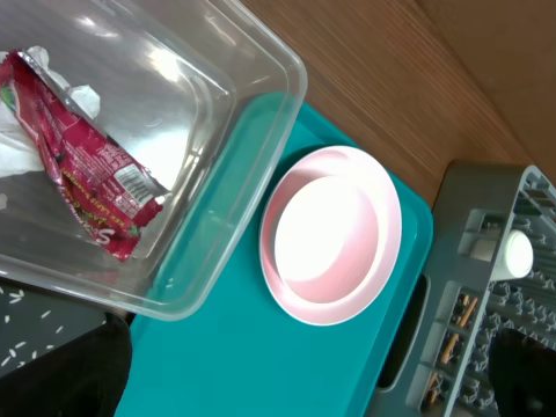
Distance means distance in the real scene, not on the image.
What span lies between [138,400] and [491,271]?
0.380 meters

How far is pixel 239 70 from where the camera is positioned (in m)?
0.300

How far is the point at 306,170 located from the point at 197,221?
0.119 metres

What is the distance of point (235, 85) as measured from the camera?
0.321 m

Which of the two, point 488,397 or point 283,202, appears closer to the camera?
point 283,202

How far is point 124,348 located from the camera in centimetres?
9.8

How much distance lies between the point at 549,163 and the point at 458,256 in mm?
327

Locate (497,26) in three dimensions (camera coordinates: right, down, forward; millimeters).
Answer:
(257, -214, 417)

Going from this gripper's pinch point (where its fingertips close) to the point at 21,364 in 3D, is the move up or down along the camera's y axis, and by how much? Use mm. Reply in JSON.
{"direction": "down", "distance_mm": 75}

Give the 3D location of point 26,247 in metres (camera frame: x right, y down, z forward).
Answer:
(-0.171, 0.027, 0.272)

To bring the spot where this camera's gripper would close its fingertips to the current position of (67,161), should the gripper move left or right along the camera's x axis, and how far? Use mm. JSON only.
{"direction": "left", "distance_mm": 138}

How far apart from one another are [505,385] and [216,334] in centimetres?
29.9

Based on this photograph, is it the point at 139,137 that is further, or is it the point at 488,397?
the point at 488,397

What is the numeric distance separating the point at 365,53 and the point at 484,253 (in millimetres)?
269

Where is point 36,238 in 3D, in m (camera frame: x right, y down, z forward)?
(-0.166, 0.020, 0.274)

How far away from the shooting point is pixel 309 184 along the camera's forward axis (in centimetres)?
37.8

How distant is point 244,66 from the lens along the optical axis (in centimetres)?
28.7

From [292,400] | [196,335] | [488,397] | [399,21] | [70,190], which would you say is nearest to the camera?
[70,190]

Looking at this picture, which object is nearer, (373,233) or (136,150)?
(136,150)

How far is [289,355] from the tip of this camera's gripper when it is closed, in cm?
32.4

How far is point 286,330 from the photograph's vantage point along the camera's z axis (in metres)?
0.390

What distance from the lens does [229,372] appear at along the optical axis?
14.25 inches

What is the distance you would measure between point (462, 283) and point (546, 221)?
237 mm

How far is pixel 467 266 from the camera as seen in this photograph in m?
0.434

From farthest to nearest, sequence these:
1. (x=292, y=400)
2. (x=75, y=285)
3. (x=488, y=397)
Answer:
(x=488, y=397) > (x=292, y=400) > (x=75, y=285)

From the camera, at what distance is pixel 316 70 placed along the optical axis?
38.2 centimetres

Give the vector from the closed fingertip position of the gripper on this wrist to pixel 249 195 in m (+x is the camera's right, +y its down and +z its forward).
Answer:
(-0.025, -0.043, 0.150)
